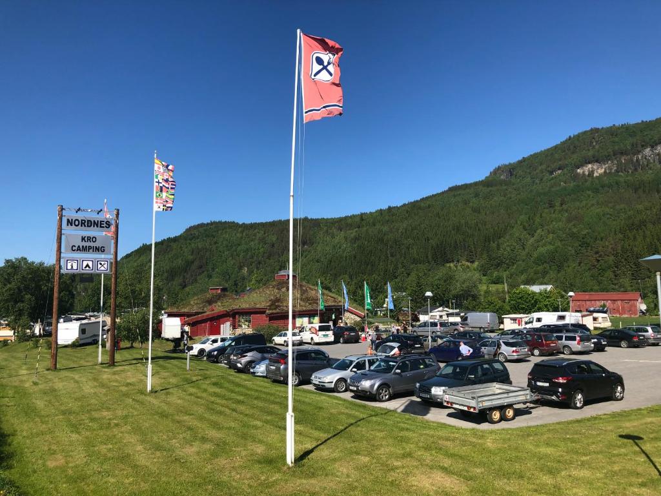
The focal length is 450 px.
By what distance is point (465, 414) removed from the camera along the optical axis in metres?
13.7

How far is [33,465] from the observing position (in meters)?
9.93

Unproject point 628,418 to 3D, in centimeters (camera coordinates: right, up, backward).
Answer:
(850, -485, -1296)

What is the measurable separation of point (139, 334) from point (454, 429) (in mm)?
27230

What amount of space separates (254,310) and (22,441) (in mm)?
38903

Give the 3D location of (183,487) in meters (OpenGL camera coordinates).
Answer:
(-2.70, -4.40, -8.34)

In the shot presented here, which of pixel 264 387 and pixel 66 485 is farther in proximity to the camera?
pixel 264 387

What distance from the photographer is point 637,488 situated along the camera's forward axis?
25.1 ft

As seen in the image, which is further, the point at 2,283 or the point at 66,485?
the point at 2,283

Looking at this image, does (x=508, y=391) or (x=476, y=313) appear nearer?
(x=508, y=391)

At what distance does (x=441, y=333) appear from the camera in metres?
49.4

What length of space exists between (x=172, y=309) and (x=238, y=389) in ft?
136

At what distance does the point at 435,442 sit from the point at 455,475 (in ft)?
7.13

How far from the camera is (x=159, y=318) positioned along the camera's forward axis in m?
43.2

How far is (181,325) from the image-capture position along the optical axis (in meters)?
50.0

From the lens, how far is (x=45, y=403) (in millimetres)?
16062

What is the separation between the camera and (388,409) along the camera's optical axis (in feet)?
51.6

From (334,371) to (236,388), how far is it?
13.6ft

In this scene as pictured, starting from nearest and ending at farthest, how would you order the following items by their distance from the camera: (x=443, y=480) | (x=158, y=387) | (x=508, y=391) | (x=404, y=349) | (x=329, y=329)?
(x=443, y=480), (x=508, y=391), (x=158, y=387), (x=404, y=349), (x=329, y=329)

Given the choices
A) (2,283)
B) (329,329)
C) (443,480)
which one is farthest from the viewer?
(2,283)

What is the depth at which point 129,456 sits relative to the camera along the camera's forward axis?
10.2 meters

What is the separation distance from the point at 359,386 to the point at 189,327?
3802 centimetres

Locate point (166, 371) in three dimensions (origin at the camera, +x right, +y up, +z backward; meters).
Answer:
(-8.23, -6.16, -22.75)
